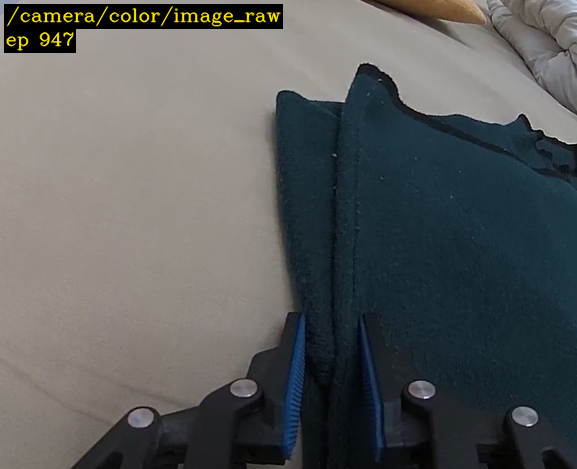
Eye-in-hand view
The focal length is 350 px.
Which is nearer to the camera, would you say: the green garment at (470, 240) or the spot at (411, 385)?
the spot at (411, 385)
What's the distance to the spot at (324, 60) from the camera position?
0.251 meters
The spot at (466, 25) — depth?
0.524 meters
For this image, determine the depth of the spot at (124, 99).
0.180 meters
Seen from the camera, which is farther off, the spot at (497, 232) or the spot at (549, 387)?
the spot at (497, 232)
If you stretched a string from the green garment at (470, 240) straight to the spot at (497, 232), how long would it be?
0.022 meters
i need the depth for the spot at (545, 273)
0.148 meters
